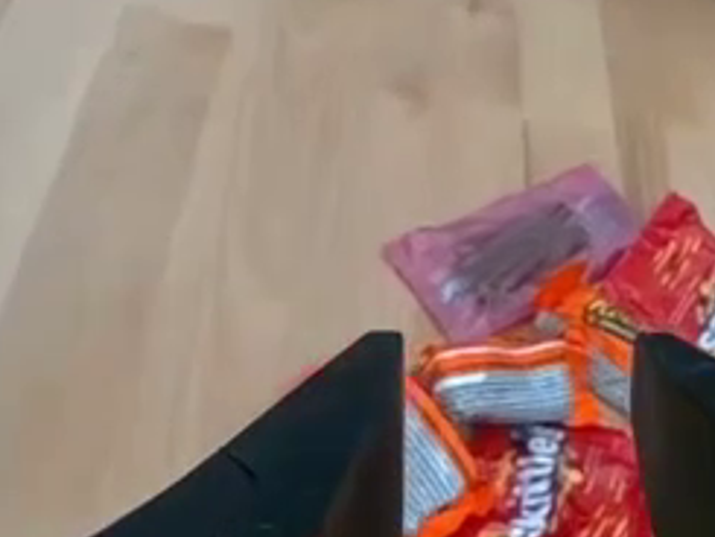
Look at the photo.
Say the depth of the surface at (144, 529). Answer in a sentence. The depth of the surface at (144, 529) is 0.064 meters.
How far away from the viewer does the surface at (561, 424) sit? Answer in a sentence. From the viewpoint of this photo, the surface at (561, 424) is 0.326 meters away.
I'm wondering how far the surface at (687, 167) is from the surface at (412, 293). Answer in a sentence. The 3D distance between the surface at (412, 293) and the surface at (687, 167) comes to 0.167 meters.
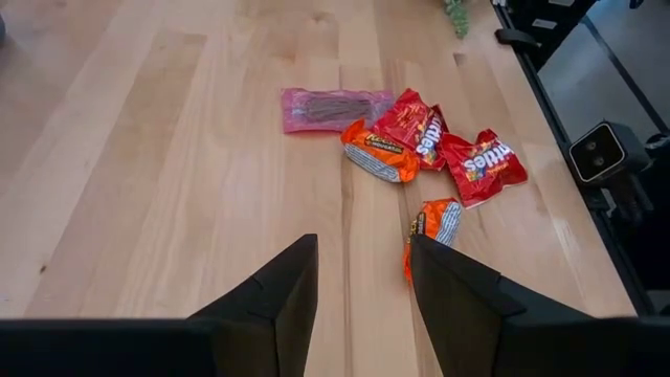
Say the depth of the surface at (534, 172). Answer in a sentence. The depth of the surface at (534, 172) is 0.325 meters.
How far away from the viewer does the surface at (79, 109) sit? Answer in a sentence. From the viewpoint of this photo, the surface at (79, 109) is 0.276 meters away.
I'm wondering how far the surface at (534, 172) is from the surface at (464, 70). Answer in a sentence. The 3D distance between the surface at (464, 70) and the surface at (534, 172) comes to 0.148 meters.
